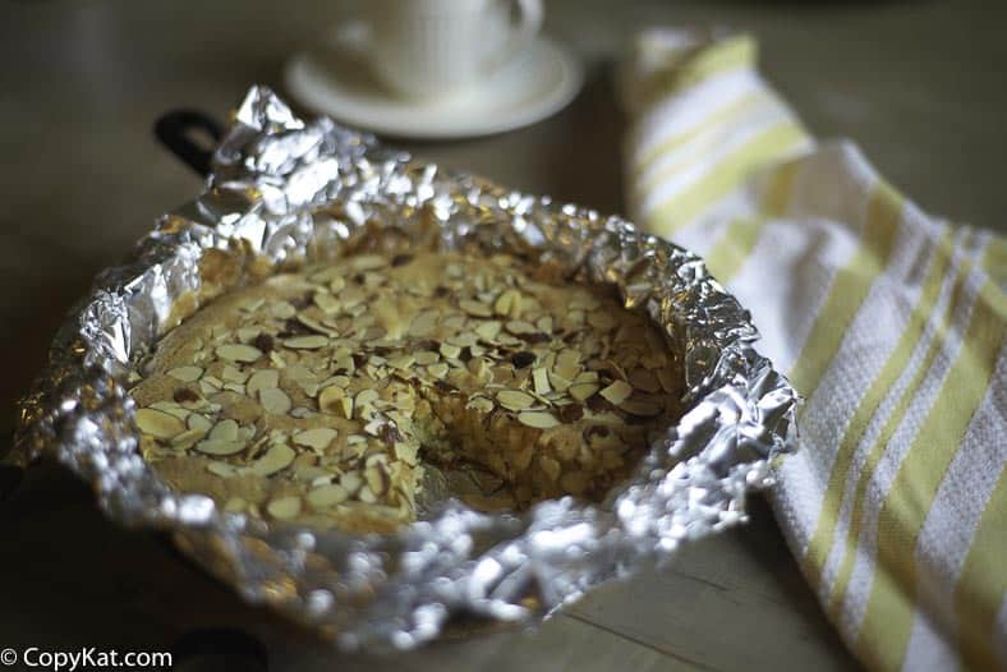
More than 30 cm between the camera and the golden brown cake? Yes
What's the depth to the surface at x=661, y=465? 56.4 cm
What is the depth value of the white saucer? 86.8 cm
